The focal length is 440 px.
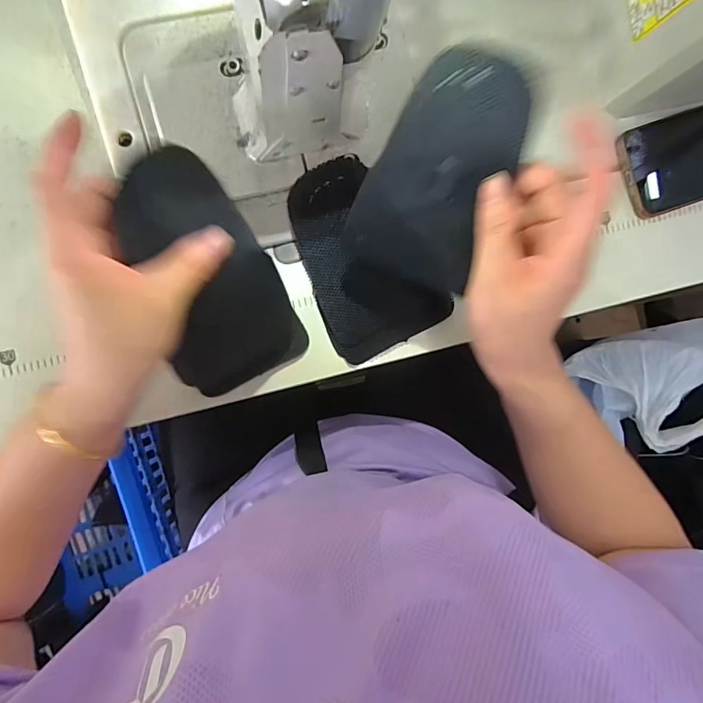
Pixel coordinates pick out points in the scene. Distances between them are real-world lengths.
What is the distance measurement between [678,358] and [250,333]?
1.594 ft

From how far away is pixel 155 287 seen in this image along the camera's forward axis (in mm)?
245

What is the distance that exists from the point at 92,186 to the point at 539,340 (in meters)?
0.276

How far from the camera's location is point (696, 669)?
177 millimetres

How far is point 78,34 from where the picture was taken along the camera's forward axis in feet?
1.050

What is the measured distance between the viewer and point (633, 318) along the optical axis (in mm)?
1154

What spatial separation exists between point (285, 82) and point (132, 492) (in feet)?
1.458

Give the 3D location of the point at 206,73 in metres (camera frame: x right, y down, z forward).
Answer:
(-0.108, -0.208, 0.325)

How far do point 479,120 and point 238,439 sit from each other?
37.2 cm

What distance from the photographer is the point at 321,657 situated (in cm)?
17.8

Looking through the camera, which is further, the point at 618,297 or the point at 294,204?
the point at 618,297

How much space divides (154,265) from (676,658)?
0.311 m

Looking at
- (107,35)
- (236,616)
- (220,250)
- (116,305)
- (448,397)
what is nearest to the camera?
(236,616)

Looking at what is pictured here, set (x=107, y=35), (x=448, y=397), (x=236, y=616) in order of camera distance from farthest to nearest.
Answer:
(x=448, y=397) > (x=107, y=35) > (x=236, y=616)

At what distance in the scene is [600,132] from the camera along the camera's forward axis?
1.217 ft

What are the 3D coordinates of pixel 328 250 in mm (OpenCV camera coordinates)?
(-18, -79, 340)

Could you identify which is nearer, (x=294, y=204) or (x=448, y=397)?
(x=294, y=204)

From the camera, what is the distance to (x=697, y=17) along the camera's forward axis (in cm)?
27.7

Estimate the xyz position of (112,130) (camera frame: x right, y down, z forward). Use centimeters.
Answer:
(-18.1, -16.7, 32.8)

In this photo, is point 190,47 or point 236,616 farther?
point 190,47

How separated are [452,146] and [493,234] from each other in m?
0.058

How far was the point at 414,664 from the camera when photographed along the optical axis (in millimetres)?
174

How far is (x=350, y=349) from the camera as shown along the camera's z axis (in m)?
0.351
